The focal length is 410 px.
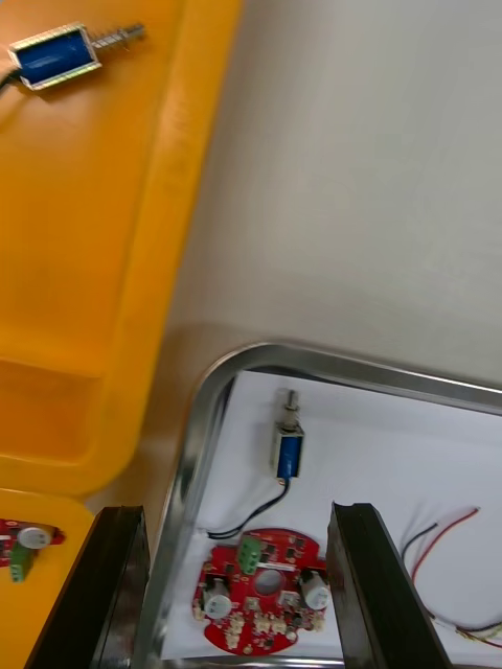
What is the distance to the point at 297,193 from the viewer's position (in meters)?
0.203

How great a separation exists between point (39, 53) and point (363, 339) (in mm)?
200

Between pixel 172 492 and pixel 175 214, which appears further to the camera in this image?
pixel 172 492

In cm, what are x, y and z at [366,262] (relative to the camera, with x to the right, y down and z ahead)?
(6.7, -3.3, 21.9)

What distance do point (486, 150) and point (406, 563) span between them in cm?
26.9

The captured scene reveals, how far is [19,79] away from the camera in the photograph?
16.0 centimetres

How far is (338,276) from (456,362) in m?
0.095

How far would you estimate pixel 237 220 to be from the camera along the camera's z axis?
203 mm

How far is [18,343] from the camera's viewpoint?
20.3 cm

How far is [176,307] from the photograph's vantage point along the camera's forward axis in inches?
8.31

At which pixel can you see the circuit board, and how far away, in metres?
(257,592), 0.262 metres

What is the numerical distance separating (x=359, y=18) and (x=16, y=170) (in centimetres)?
16.9

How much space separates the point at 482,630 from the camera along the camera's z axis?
1.037 ft

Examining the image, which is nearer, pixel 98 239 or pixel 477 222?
pixel 98 239

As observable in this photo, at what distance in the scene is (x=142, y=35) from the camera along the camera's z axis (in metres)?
0.167

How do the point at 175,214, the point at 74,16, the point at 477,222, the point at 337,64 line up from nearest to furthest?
the point at 175,214
the point at 74,16
the point at 337,64
the point at 477,222

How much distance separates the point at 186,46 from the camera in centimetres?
12.1

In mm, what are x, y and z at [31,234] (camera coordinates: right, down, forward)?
(-97, -42, 189)
